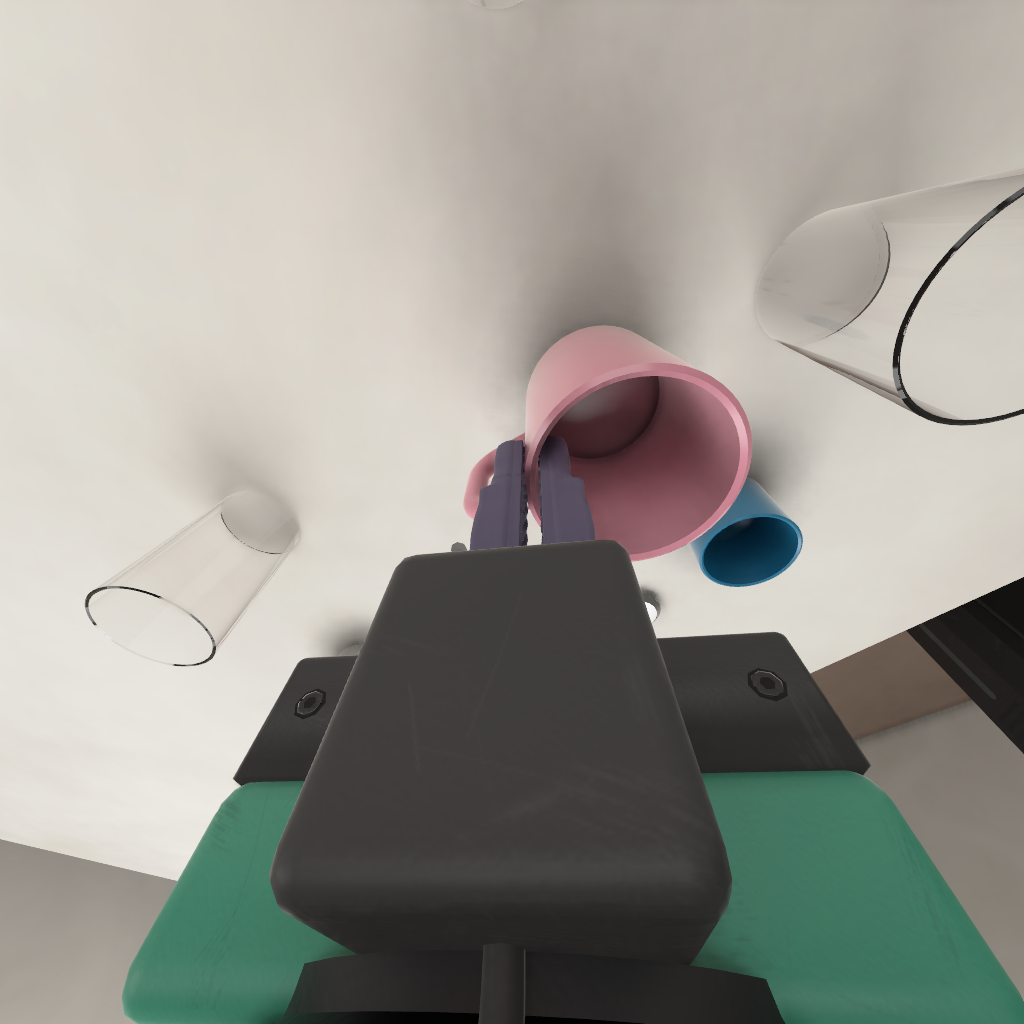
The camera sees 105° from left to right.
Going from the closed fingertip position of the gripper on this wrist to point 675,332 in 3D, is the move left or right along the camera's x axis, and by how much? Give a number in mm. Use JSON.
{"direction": "right", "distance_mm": 85}

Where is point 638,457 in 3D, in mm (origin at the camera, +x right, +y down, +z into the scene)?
(71, -31, 218)

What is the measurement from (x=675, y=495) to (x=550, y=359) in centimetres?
8.6

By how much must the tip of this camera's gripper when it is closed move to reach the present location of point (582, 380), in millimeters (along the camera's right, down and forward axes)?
(15, -20, -38)

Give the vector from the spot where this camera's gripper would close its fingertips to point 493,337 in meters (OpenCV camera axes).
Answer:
(-0.020, -0.080, 0.064)

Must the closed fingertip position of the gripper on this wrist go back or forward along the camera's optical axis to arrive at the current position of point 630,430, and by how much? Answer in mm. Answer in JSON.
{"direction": "forward", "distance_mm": 60}

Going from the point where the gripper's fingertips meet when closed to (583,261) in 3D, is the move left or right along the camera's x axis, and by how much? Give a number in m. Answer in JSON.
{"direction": "right", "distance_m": 0.029}

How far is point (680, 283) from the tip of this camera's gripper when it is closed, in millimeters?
135

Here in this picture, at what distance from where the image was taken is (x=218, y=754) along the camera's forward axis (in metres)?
0.580

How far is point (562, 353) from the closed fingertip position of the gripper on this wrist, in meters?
0.050

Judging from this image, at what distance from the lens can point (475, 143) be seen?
18.3cm

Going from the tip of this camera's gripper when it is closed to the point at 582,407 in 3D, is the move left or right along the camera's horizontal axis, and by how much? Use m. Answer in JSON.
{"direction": "right", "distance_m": 0.031}

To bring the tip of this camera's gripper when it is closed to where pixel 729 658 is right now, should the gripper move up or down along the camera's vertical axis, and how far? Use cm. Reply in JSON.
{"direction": "down", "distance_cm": 4.6}

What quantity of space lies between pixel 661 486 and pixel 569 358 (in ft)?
0.249

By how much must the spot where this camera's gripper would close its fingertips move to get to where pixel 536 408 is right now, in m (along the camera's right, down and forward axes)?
(0.001, -0.017, -0.013)

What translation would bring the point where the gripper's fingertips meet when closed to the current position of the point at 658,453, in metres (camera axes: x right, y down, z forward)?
(0.068, -0.007, 0.038)

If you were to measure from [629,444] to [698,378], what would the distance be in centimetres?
11.0

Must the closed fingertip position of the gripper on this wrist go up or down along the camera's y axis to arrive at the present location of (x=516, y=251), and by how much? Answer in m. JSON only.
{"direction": "up", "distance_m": 0.114}

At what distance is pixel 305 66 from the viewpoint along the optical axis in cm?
17.3

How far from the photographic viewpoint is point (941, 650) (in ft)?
1.795
